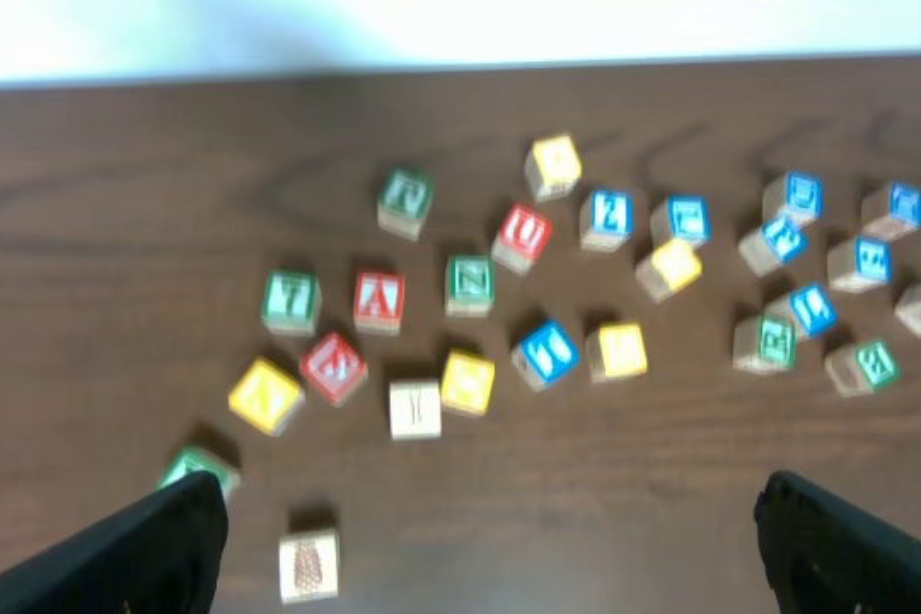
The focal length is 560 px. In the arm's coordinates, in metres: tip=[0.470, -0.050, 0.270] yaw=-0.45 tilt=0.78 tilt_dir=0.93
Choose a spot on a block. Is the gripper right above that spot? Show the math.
Block: at (268, 394)
Spot straight below the gripper: (403, 488)
Error right in the picture: about -0.083 m
Error up in the picture: about 0.050 m
Picture right, in the arm's axes = (cos(yaw), sin(yaw)) = (cos(-0.45), sin(-0.45)) = (0.900, -0.435)
Picture up, in the arm's axes = (-sin(yaw), cos(yaw)) = (0.435, 0.900)
Move = error right * picture right + error up * picture up = -0.083 * (0.900, -0.435) + 0.050 * (0.435, 0.900) = (-0.053, 0.081) m
New position = tip + move = (0.470, -0.050) + (-0.053, 0.081) = (0.417, 0.031) m
Length of the move = sqrt((-0.053)^2 + 0.081^2) = 0.097 m
Lined up (within 0.02 m)? 0.097 >= 0.02, so no
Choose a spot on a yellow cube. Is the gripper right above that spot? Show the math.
Yellow cube: at (469, 369)
Spot straight below the gripper: (403, 488)
Error right in the picture: about 0.035 m
Error up in the picture: about 0.072 m
Picture right, in the arm's axes = (cos(yaw), sin(yaw)) = (cos(-0.45), sin(-0.45)) = (0.900, -0.435)
Picture up, in the arm's axes = (-sin(yaw), cos(yaw)) = (0.435, 0.900)
Move = error right * picture right + error up * picture up = 0.035 * (0.900, -0.435) + 0.072 * (0.435, 0.900) = (0.063, 0.050) m
New position = tip + move = (0.470, -0.050) + (0.063, 0.050) = (0.533, 0.000) m
Length of the move = sqrt(0.063^2 + 0.050^2) = 0.080 m
Lined up (within 0.02 m)? 0.080 >= 0.02, so no
